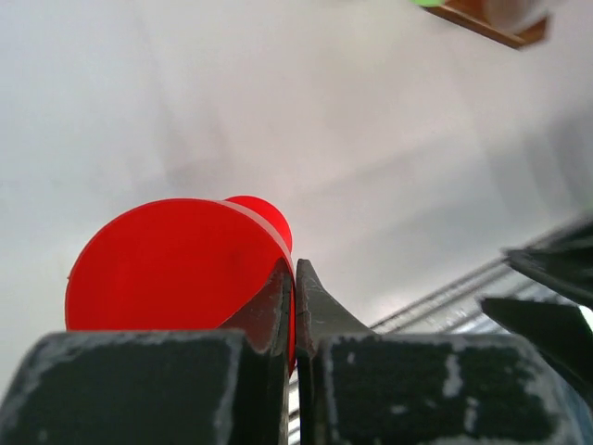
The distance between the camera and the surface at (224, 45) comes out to 38.3cm.
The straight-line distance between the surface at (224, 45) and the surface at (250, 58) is 3.0cm.
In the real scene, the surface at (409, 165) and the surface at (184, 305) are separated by 34.5cm, point to point.
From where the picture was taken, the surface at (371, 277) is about 40.9cm away.
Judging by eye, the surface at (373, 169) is 41.7cm from the camera.
